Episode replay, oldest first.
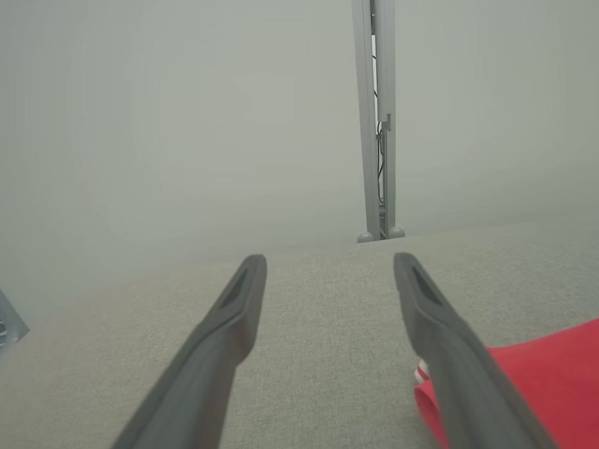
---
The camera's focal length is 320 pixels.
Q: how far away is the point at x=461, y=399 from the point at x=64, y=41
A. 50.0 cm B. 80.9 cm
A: B.
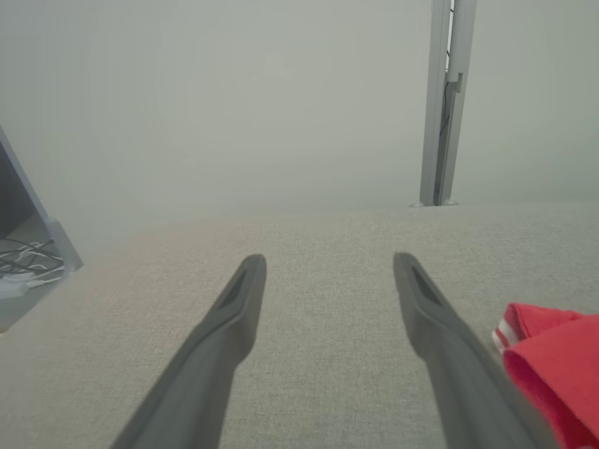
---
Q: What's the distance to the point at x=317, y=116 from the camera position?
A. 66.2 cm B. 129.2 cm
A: A.
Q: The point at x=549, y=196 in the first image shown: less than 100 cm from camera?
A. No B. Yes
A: B.
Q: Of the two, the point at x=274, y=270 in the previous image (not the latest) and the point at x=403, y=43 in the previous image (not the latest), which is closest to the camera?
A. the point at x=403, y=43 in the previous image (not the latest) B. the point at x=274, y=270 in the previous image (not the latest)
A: B.
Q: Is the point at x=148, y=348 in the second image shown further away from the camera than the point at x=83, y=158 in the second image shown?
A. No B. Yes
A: A.
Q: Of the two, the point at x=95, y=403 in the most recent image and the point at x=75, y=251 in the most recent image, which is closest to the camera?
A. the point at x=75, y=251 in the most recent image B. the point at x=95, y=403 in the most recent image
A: B.
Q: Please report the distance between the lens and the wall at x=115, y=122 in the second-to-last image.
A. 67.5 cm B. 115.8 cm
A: A.
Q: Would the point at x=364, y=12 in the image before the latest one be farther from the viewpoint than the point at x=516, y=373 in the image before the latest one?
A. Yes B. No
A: A.
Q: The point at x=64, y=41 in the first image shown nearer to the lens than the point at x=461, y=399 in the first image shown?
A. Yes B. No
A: B.
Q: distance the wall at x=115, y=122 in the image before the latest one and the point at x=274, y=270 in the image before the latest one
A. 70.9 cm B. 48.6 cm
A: B.
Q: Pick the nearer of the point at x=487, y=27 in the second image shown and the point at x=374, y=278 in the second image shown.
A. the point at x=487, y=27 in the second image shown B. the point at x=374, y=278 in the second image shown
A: B.
